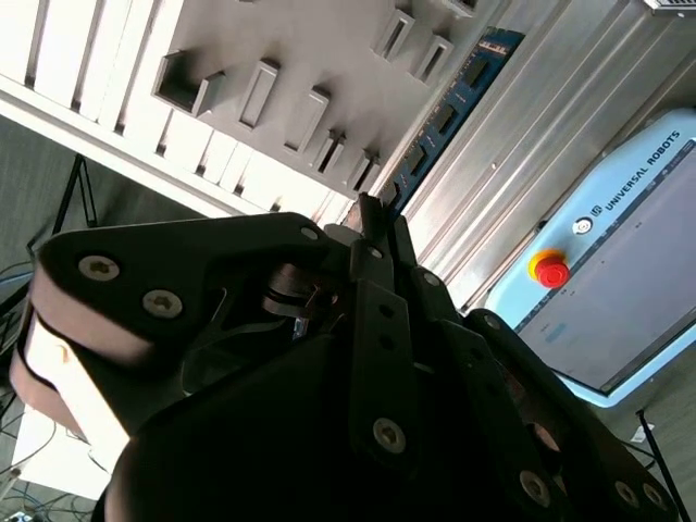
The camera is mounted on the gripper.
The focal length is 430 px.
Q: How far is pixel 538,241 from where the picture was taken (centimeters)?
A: 40.7
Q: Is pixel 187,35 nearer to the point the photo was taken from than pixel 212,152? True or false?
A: true
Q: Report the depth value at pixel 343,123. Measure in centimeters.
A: 37.9
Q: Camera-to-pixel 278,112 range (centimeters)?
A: 37.4
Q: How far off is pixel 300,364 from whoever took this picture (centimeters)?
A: 8.0
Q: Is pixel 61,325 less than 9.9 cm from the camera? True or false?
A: true
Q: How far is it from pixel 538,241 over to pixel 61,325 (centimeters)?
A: 40.7
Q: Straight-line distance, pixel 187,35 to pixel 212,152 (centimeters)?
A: 10.0
